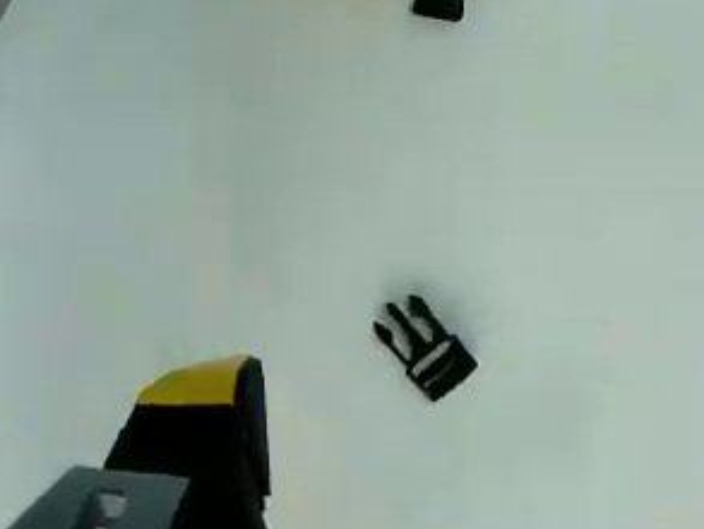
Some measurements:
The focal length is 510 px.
**Question:** Checking: how far is point (344, 280) from point (407, 147) in centimetres?
**Answer:** approximately 5.2 centimeters

**Question:** 26 centimeters — is point (344, 280) closer than that to the camera? (yes/no)
**Answer:** yes

**Question:** I'd like to know the distance between point (537, 489) and point (623, 301). (Unit: centimetres)
**Answer:** approximately 7.4 centimeters

**Question:** What's the depth to point (407, 147) in centimetres?
**Answer:** approximately 17.3 centimeters

**Question:** Need depth of point (361, 477) from the camera. (Unit: centimetres)
**Answer:** approximately 15.6 centimeters

**Question:** Length of the straight line joining point (378, 282) and point (443, 472) in centimetres?
**Answer:** approximately 6.7 centimeters

**Question:** What's the distance to point (378, 282) from the camera position in centimetres?
**Answer:** approximately 16.6 centimeters

